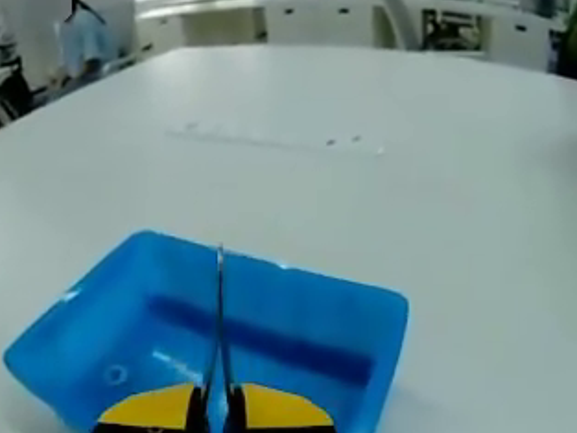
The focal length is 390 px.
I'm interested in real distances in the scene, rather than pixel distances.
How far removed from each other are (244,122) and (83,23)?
182.9cm

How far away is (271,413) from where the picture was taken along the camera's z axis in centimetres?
8.7

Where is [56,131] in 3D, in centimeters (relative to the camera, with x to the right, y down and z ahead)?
(-38.5, -14.2, 55.9)

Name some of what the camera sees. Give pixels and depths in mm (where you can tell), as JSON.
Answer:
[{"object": "white table", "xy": [502, 262], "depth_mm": 266}, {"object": "tweezers", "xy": [220, 325]}, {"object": "container", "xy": [327, 343], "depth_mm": 206}]

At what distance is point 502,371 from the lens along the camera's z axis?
0.193 meters

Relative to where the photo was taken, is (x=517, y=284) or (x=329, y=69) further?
(x=329, y=69)

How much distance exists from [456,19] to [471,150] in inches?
172.49

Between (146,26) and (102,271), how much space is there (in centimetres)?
324.4

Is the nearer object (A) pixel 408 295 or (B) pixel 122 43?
(A) pixel 408 295

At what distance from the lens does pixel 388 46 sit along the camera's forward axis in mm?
2585

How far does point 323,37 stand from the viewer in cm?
241.3

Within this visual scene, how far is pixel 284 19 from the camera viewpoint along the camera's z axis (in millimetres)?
2442

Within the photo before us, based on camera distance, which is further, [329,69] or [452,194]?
[329,69]

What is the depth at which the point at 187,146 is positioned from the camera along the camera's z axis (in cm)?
45.9

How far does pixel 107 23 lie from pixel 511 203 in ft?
7.262

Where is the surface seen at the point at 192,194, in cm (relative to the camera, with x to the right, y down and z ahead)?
(-9.2, -2.1, 36.6)

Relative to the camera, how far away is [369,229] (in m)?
0.310

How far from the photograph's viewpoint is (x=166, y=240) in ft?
0.733
